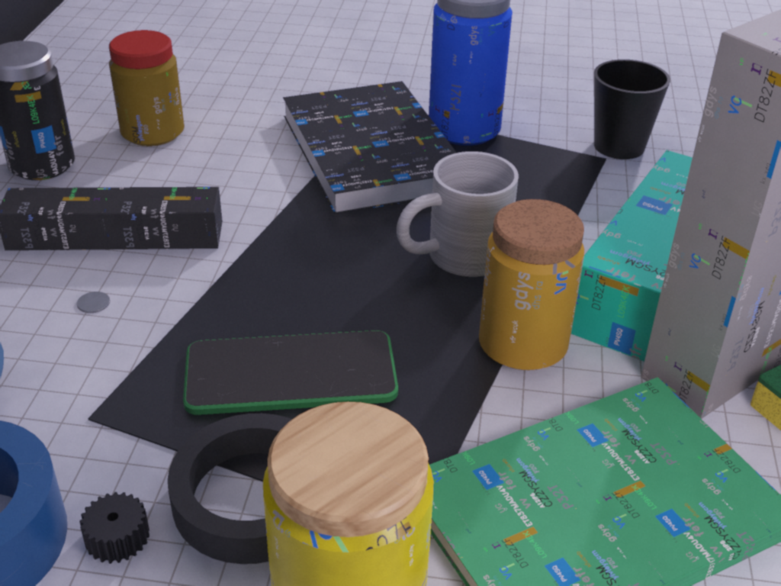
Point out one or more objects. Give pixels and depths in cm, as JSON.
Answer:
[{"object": "cup", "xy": [626, 109], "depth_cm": 94.5}, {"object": "gear", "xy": [114, 527], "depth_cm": 60.0}]

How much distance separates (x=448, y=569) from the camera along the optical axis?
605 mm

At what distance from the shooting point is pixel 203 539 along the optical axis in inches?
23.54

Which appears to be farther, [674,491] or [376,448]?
[674,491]

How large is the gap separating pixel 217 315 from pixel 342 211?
173 millimetres

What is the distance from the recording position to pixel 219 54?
1155 mm

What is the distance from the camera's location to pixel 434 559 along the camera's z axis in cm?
61.0

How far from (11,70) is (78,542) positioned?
1.461ft

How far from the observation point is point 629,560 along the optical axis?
591 millimetres

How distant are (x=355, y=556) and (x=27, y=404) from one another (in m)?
0.33

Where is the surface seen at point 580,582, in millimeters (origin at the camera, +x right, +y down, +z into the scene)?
(109, 166, 579)

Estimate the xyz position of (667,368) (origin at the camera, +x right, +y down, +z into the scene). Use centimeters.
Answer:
(19.6, 5.3, 71.3)

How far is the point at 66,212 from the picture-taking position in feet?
2.72

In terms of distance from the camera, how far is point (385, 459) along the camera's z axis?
50.5 centimetres

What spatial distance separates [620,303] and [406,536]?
31.1 cm

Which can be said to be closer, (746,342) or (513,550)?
(513,550)

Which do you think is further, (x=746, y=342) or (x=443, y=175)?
(x=443, y=175)

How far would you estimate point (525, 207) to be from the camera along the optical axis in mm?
709
